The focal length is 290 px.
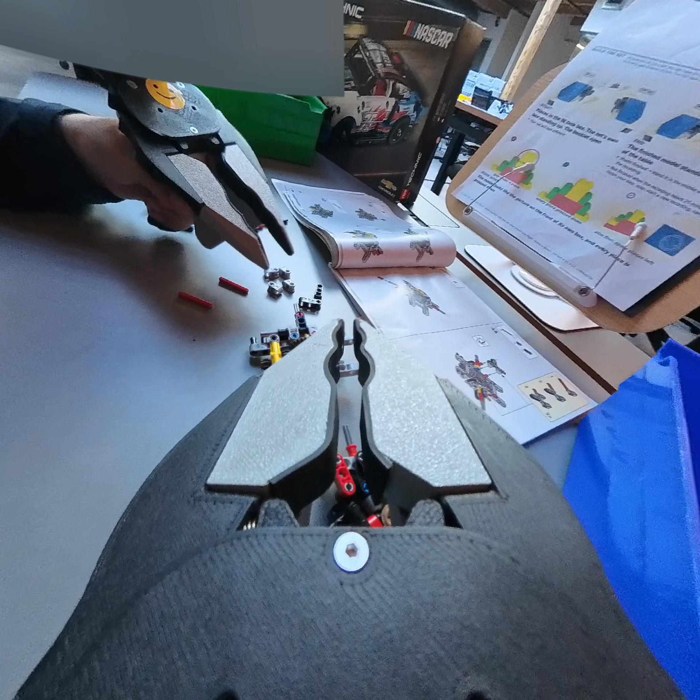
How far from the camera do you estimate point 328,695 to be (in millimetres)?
36

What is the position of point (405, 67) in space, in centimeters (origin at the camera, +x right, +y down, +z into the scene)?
(9.4, -47.7, 49.6)

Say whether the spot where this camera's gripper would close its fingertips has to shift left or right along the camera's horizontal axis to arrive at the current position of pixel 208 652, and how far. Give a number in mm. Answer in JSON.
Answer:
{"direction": "left", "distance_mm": 19}

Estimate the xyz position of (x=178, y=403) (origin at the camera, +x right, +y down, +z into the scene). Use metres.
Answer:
(-0.114, 0.036, 0.196)

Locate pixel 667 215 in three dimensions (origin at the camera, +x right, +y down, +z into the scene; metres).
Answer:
(0.342, -0.145, 0.317)

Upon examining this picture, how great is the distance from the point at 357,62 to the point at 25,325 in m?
0.68

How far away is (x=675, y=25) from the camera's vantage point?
34.5 cm

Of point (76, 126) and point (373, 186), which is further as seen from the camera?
point (373, 186)

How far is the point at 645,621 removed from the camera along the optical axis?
0.349 feet

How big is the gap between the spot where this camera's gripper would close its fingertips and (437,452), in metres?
0.09

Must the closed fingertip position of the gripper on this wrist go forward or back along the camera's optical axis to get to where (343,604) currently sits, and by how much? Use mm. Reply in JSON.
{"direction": "back", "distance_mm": 109}

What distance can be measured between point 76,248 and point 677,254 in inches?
23.42

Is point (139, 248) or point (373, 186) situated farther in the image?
point (373, 186)

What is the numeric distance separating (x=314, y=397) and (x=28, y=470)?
0.17m

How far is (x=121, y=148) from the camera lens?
24.0cm

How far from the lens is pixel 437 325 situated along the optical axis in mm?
332

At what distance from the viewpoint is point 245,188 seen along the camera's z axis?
256mm

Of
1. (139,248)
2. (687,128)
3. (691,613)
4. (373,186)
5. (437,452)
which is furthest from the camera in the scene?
(373,186)

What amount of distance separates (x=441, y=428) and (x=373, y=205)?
0.56 metres

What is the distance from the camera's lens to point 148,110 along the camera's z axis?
0.21 m

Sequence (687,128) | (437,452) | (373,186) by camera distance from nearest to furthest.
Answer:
(437,452) → (687,128) → (373,186)

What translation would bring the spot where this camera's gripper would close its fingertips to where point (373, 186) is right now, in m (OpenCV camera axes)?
(0.049, -0.332, 0.469)

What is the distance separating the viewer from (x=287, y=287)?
30.8cm

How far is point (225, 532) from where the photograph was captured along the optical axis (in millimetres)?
56

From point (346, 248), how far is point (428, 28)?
41.0 centimetres

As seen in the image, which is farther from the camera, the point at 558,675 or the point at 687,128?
the point at 687,128

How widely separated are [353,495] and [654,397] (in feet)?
0.69
